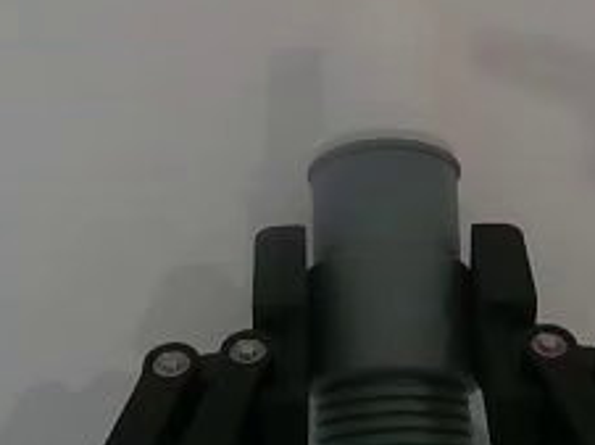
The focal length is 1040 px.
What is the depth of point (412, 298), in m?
0.157
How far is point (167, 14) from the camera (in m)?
0.207
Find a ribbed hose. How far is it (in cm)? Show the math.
Position in the image: (383, 422)
Endpoints: (314, 429), (469, 421)
Apparent size = √((469 − 314)² + (429 − 421)²) = 155 px
Actual size ≈ 2.3 cm
Depth = focal length × actual size / apparent size = 1040 × 2.3 / 155 = 15.4 cm
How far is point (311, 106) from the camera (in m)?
0.199
